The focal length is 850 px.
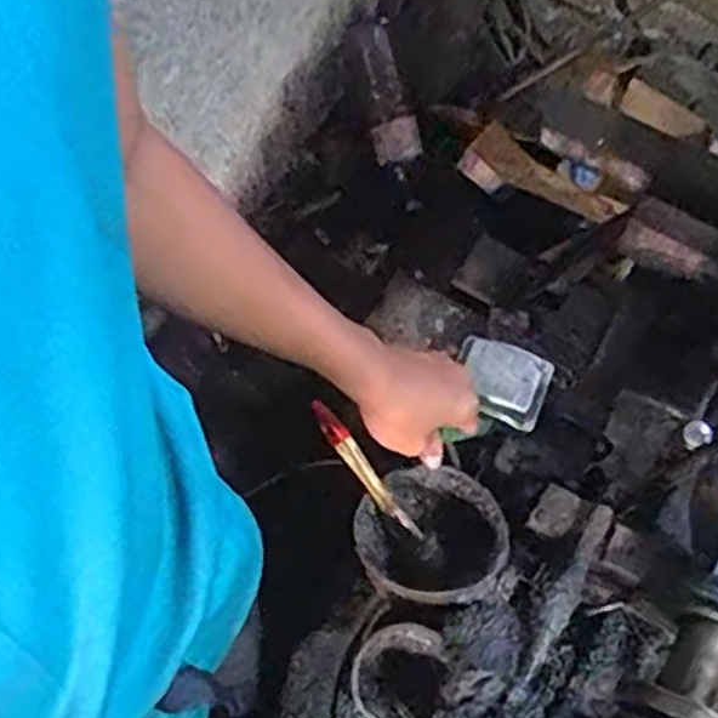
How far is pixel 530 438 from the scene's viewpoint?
2.628 ft

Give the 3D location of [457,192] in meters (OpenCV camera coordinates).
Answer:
(0.184, -0.304, 1.624)

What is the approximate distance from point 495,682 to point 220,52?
3.078ft

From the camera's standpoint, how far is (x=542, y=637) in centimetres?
64.9

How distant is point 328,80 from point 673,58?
2.313ft

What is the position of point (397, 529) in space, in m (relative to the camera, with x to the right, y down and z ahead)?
(0.033, 0.149, 0.729)

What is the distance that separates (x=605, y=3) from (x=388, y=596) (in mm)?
1537

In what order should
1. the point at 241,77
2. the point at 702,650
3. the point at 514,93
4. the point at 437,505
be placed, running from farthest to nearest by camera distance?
1. the point at 514,93
2. the point at 241,77
3. the point at 437,505
4. the point at 702,650

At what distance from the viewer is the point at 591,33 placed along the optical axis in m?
1.887

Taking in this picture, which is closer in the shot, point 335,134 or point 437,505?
point 437,505

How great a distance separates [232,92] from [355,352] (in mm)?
843

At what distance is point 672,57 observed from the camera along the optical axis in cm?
177.5

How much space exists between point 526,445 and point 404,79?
103.1 cm

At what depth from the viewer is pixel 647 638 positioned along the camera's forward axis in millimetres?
776

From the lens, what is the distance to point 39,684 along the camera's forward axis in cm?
32.9

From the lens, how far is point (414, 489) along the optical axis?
0.751 metres

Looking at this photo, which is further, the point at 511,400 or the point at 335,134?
the point at 335,134

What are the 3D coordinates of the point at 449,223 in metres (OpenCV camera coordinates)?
(0.169, -0.247, 1.624)

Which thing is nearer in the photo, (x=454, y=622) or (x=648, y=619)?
(x=454, y=622)

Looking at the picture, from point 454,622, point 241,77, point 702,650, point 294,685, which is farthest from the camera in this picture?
point 241,77

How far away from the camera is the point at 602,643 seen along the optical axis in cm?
77.2

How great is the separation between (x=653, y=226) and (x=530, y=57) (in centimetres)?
103.4

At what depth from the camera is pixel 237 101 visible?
4.343 feet
